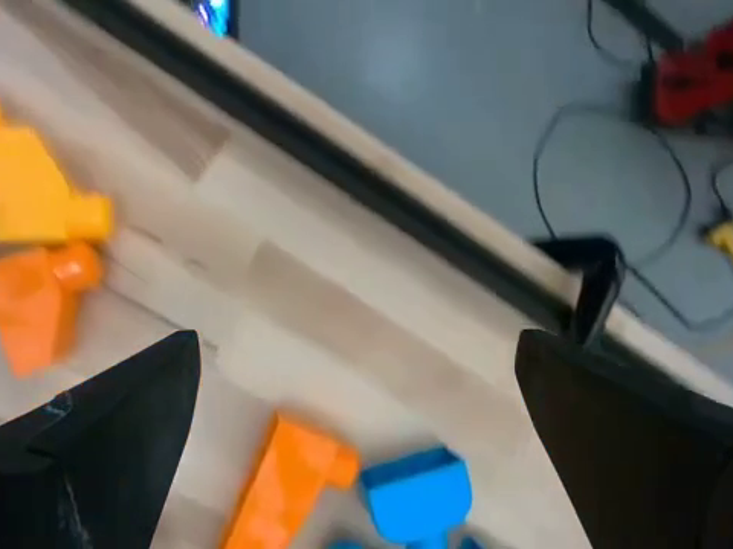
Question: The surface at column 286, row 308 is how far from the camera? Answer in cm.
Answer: Close to 31.5 cm.

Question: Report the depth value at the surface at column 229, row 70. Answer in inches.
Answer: Somewhere near 11.8 in.

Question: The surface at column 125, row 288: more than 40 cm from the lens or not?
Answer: no

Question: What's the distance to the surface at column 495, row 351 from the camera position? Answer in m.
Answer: The surface at column 495, row 351 sits about 0.350 m away.

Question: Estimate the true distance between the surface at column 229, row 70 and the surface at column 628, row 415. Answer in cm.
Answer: 29.5 cm or so.

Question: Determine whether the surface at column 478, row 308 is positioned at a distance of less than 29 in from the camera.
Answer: yes

